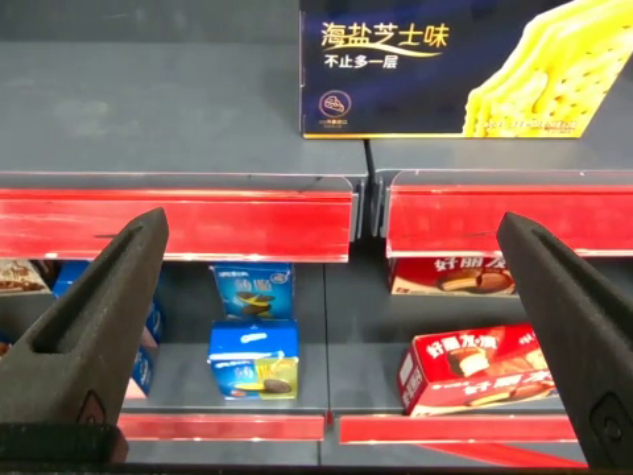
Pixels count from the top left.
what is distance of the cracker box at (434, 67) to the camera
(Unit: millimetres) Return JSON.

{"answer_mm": 216}

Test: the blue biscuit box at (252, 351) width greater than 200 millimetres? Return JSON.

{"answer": false}

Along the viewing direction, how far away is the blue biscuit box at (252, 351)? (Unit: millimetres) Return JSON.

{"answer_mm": 470}

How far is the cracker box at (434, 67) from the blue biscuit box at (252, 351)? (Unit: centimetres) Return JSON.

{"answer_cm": 35.2}

